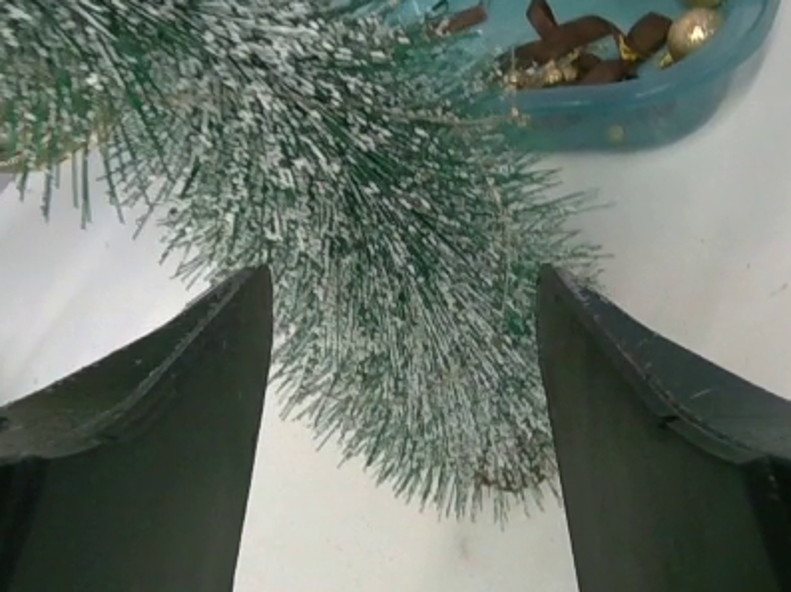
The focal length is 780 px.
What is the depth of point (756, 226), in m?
0.42
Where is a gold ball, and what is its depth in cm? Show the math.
Position in the image: (688, 24)
Edges: (668, 47), (717, 13)
Apparent size = √((717 - 668)² + (47 - 13)²) = 60 px
Real size ≈ 3.4 cm
Depth = focal length × real size / apparent size = 780 × 3.4 / 60 = 44.2 cm
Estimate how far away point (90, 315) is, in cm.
61.3
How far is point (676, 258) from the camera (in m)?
0.43
